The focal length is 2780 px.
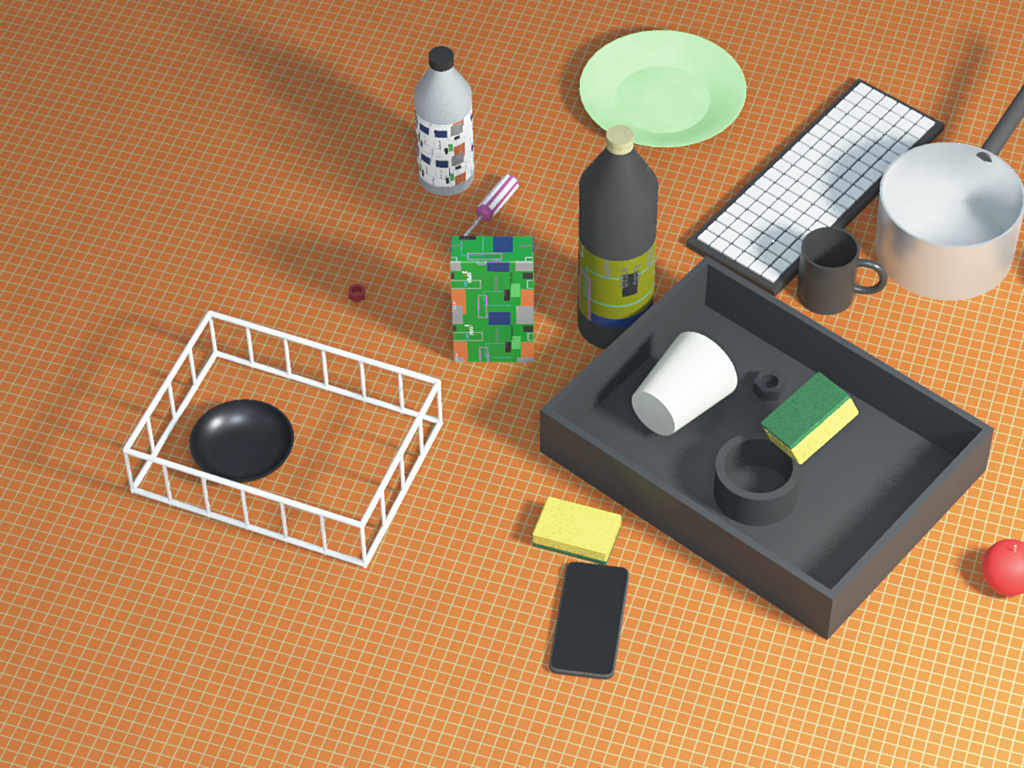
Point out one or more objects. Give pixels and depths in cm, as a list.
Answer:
- screwdriver (495, 199): 335.4 cm
- plate (663, 87): 349.8 cm

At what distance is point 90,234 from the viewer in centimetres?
335.2

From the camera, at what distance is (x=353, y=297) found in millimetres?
3273

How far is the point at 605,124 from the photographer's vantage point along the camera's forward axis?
3.433 m

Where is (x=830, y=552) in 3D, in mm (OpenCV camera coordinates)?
(348, 184, 3034)

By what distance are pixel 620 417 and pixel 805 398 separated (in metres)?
0.230

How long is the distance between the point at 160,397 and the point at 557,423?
443 mm

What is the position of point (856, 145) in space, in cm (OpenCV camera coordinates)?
(42.4, -29.3, 341.4)

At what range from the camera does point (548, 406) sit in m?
3.077

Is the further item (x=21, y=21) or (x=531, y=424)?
(x=21, y=21)

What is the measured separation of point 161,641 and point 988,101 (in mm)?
1266

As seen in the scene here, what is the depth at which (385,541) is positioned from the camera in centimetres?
305.4

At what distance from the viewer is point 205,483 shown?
303.1 cm

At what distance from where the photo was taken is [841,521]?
3.061 metres

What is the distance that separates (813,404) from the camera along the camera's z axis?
9.956 ft

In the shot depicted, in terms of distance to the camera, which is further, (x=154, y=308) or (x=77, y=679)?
(x=154, y=308)

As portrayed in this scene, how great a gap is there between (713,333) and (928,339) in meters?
0.250
